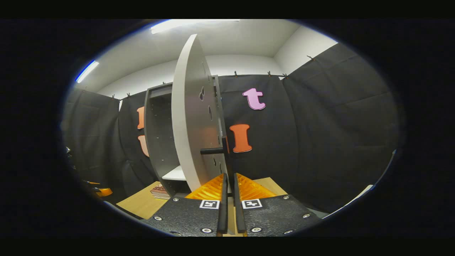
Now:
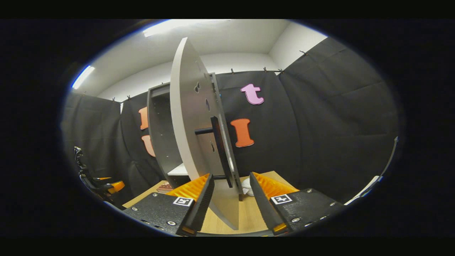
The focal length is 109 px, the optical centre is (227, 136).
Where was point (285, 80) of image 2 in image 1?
[289, 85]
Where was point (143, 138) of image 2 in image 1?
[140, 137]
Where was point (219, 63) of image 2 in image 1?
[221, 64]
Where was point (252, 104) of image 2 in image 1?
[253, 109]
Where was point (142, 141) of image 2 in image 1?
[138, 141]
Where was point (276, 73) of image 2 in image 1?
[280, 78]
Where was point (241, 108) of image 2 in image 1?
[241, 113]
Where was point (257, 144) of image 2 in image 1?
[255, 150]
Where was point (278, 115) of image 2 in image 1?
[278, 122]
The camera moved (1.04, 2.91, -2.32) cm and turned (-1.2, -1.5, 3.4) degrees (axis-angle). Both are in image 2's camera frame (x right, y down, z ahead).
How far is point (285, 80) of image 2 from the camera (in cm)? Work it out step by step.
Match in image 1: (289, 85)
Lens distortion: too large to triangulate
Depth ≈ 93.9 cm
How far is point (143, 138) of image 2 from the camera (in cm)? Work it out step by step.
Match in image 1: (140, 137)
Lens distortion: too large to triangulate
Depth ≈ 90.6 cm
